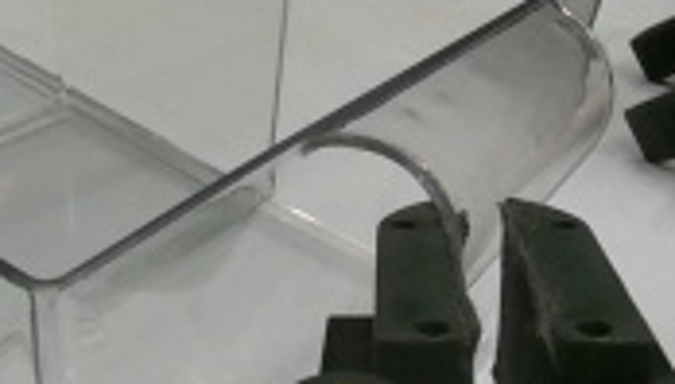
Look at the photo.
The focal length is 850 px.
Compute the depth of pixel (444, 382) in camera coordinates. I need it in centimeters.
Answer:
7.7 cm
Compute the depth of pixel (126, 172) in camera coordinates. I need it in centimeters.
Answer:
26.9 cm
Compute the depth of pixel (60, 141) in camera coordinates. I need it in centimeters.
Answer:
27.9 cm
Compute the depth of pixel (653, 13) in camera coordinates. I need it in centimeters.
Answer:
47.0 cm
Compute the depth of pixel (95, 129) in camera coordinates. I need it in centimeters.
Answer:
28.7 cm
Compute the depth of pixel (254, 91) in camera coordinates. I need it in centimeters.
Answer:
25.8 cm
